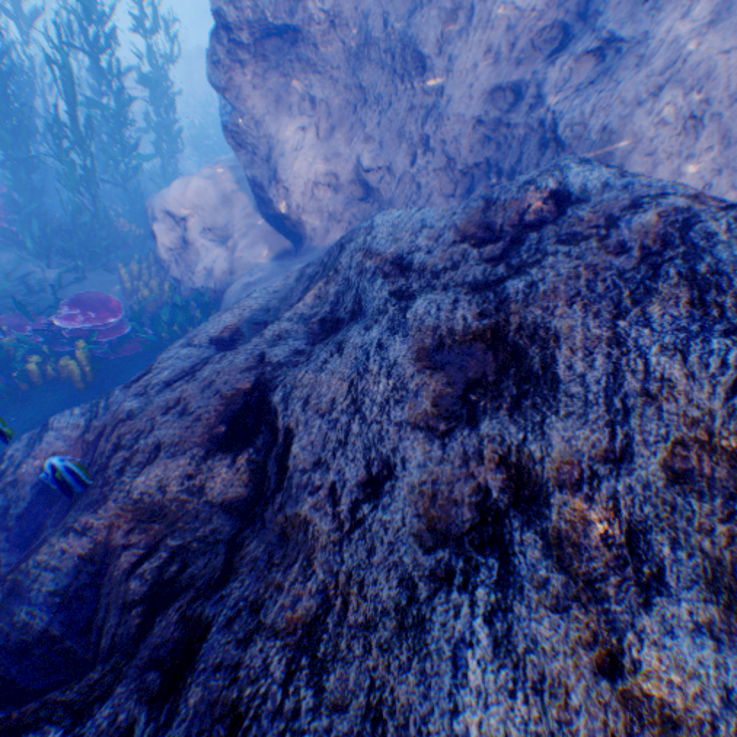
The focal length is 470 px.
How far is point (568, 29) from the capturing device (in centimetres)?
609

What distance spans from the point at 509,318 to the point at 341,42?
276 inches

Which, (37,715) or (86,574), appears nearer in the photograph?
(37,715)

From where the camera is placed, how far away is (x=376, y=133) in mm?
7657

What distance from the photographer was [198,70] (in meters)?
26.2

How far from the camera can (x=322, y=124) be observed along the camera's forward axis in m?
7.96

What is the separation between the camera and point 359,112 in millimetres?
7758

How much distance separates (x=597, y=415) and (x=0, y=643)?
405cm

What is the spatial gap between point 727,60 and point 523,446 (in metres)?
5.73

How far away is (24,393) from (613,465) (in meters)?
8.17

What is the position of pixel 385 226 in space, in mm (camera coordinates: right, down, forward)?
(172, -1479, 4737)

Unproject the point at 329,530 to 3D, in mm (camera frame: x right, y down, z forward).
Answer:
(-198, 823, 2444)

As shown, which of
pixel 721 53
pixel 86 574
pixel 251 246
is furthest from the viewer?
pixel 251 246

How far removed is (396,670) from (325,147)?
7920 mm

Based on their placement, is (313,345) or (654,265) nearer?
(654,265)

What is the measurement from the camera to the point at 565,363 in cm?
250

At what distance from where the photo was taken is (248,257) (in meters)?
8.50

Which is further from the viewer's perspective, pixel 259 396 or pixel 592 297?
pixel 259 396

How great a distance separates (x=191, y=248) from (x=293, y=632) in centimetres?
871

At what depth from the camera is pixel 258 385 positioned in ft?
12.3

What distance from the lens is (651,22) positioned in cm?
526

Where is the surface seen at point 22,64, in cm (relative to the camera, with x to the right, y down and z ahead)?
(-851, -749, 1107)

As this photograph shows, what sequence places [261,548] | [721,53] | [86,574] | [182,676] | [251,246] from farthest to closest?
[251,246]
[721,53]
[86,574]
[261,548]
[182,676]
